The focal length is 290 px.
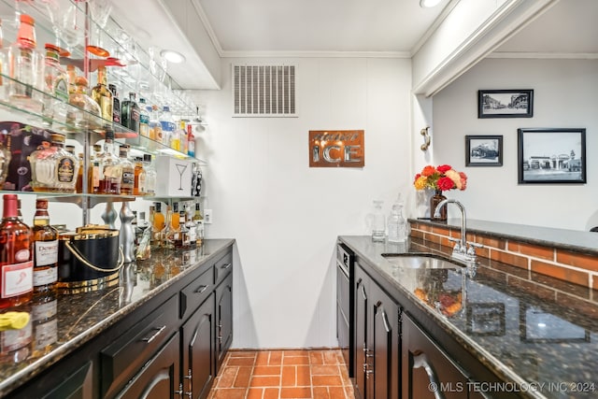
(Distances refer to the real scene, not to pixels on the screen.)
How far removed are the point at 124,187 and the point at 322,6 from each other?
1.68 meters

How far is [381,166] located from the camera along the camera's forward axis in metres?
2.58

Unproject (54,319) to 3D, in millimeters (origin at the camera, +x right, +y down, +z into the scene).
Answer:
(-652, 319, 761)

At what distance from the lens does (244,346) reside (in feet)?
8.23

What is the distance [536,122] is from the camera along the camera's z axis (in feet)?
8.60

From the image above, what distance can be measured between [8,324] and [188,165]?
1.70 m

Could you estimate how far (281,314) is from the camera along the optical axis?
8.30 feet

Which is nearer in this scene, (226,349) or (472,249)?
(472,249)

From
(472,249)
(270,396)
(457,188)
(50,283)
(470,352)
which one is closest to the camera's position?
(470,352)

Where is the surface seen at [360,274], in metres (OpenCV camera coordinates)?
(0.38, 0.47, 1.78)

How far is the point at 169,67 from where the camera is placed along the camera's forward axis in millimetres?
2148

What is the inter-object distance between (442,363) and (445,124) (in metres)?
2.35

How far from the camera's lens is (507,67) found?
2625mm

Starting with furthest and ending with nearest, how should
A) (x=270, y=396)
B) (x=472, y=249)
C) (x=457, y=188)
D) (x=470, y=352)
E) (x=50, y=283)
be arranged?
(x=457, y=188)
(x=270, y=396)
(x=472, y=249)
(x=50, y=283)
(x=470, y=352)

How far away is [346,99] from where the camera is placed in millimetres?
2564

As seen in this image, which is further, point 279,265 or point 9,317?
point 279,265

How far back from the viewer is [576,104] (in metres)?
2.63

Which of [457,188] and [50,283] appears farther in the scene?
[457,188]

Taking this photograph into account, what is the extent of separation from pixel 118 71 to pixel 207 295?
1.35m

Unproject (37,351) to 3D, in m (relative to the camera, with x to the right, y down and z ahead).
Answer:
(-0.55, 0.32, 0.60)

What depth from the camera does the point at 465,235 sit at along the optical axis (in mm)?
1589

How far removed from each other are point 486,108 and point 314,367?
2.70 meters

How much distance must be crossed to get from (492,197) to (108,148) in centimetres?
297
